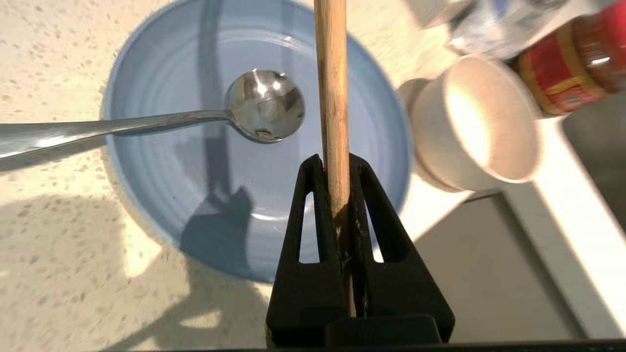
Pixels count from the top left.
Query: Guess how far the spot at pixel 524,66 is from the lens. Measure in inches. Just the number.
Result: 13.6
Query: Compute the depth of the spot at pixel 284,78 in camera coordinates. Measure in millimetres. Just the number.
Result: 227
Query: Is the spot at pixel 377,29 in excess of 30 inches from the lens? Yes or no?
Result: No.
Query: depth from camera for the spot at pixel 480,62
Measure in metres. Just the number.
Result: 0.281
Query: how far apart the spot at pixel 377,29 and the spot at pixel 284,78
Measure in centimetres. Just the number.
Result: 13.7
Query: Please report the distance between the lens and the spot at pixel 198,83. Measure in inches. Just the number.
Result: 8.6
